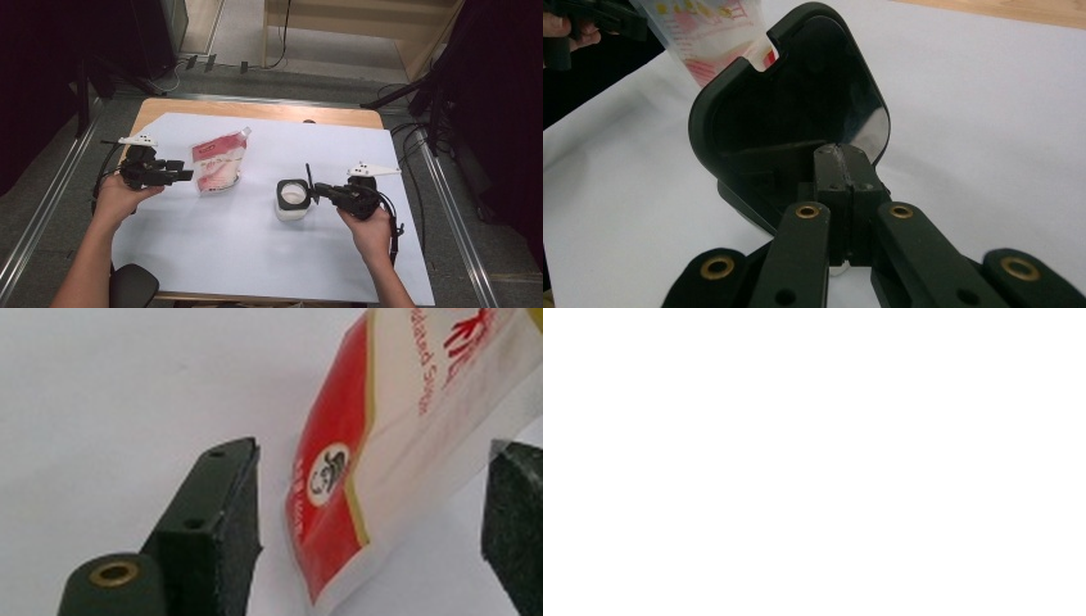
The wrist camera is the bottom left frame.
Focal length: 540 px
<question>What distance separates the sugar pouch at (440, 373) from the camera?</question>
<answer>approx. 5.3 inches</answer>
<question>How far off is the spot at pixel (514, 343) from whoever took this picture?</question>
<answer>approx. 3.5 inches</answer>
<question>Can you measure the sugar pouch at (440, 373) to the spot at pixel (499, 493)?</question>
<answer>approx. 1.9 inches</answer>
<question>Distance between the spot at pixel (185, 470) and the spot at pixel (28, 438) please</question>
<answer>approx. 2.2 inches</answer>
<question>Is it the case that the spot at pixel (499, 493) lies farther from the camera than the spot at pixel (385, 572)? Write 1 for yes and 0 for no.</question>
<answer>0</answer>
<question>Is the camera closer to the spot at pixel (405, 398) than to the spot at pixel (28, 438)? Write 1 for yes and 0 for no.</question>
<answer>1</answer>
